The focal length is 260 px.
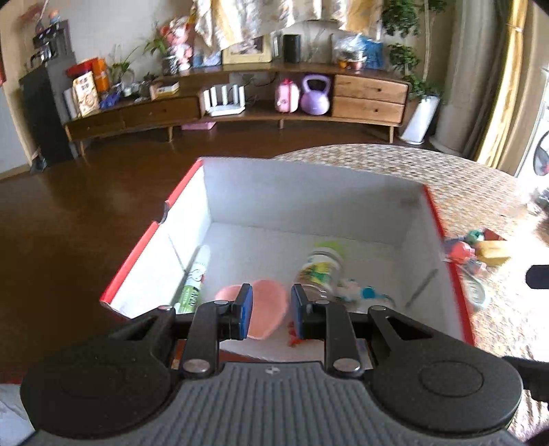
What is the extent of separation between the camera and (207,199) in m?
0.341

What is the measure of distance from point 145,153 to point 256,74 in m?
0.965

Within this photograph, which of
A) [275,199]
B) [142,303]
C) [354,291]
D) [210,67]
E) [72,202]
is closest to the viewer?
[142,303]

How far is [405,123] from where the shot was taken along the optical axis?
5.056ft

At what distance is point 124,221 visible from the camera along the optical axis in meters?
1.139

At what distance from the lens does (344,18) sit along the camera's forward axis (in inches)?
45.64

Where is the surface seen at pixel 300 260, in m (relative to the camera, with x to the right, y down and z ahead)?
(0.035, 0.040, 0.318)

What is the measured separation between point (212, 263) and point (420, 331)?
0.904 ft

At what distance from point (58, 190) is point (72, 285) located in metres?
0.946

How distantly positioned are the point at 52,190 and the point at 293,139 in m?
1.807

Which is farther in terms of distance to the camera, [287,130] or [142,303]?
[287,130]

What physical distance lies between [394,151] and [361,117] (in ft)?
3.750

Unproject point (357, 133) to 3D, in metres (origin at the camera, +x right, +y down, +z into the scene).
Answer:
(0.616, -0.691, 1.703)

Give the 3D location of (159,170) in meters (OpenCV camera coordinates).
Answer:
(-0.681, -0.354, 1.429)

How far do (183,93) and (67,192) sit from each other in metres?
1.039

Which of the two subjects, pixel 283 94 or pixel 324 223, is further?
pixel 283 94

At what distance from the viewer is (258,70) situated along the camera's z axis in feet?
4.428

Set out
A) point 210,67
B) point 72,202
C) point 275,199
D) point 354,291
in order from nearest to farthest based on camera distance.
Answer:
point 354,291 → point 275,199 → point 72,202 → point 210,67

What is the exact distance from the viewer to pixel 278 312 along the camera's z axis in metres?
0.246

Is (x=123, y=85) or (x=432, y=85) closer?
(x=432, y=85)

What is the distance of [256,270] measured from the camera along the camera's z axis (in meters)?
0.309

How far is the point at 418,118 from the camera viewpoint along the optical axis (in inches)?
57.75

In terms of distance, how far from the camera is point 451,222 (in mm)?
369
